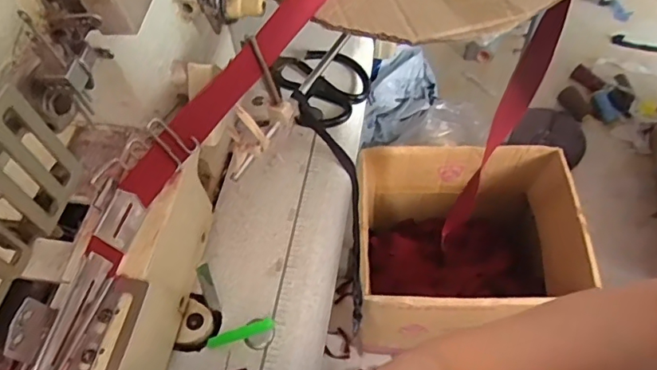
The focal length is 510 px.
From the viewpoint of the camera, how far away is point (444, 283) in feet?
3.534

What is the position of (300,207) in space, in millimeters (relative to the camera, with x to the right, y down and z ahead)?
(-26, 21, 479)

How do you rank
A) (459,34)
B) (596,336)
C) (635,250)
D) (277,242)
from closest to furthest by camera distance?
(596,336), (459,34), (277,242), (635,250)

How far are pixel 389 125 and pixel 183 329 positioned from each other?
0.972 m

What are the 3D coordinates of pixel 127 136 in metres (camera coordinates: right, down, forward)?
(-0.156, -0.037, 0.400)

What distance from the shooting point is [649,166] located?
1296mm

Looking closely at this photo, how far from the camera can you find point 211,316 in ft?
1.374

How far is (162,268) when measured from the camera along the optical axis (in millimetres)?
356

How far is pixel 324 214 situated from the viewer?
0.480 metres

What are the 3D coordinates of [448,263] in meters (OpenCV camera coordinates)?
(0.259, 0.170, 1.105)

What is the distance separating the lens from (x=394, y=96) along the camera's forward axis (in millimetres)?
1297

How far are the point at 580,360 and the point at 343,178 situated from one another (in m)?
0.255

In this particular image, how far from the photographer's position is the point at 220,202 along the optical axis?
47.8 cm

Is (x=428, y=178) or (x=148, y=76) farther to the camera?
(x=428, y=178)

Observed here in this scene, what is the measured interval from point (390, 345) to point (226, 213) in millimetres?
679

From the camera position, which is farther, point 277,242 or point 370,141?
point 370,141

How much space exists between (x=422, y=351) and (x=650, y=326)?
0.160m

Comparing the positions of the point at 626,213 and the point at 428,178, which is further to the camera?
the point at 626,213

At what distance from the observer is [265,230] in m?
0.468

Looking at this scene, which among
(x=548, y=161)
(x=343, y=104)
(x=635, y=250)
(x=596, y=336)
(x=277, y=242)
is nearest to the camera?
(x=596, y=336)

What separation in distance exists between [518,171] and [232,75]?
29.66 inches

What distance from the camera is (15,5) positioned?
0.232m

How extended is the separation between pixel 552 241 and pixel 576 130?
1.416ft
